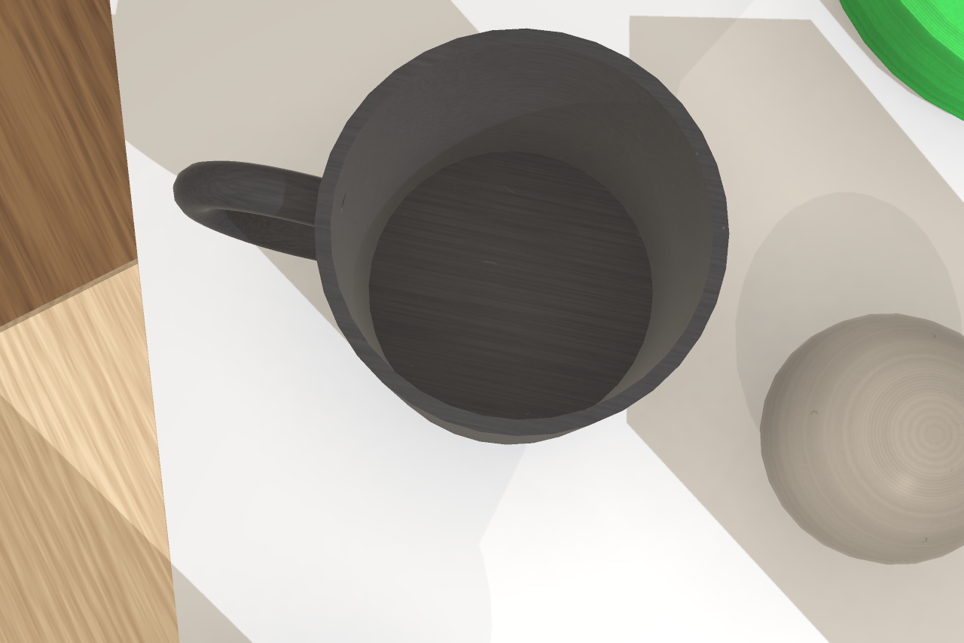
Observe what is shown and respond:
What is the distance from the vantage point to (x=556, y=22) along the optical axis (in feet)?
1.019

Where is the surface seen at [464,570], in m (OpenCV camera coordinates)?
(-0.004, 0.062, 0.293)

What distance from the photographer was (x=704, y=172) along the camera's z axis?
222 mm

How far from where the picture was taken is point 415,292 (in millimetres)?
298

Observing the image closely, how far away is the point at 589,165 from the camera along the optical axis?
29.4 centimetres

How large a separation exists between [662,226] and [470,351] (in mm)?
59

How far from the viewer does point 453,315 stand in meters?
0.297

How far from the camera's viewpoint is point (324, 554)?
0.294m

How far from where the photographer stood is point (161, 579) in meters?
0.293

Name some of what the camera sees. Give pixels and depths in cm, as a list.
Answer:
- mug (501, 232): 30.0 cm

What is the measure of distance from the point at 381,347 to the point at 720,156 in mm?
101

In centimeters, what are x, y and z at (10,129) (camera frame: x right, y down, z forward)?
(-37.6, -15.3, 94.0)

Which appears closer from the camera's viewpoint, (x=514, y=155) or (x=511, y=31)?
(x=511, y=31)

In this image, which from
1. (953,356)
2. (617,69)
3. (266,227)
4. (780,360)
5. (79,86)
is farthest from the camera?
(79,86)

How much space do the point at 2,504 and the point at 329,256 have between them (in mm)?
132

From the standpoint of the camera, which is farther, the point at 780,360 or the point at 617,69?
the point at 780,360

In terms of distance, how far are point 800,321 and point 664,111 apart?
3.84 inches

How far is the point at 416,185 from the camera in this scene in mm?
300
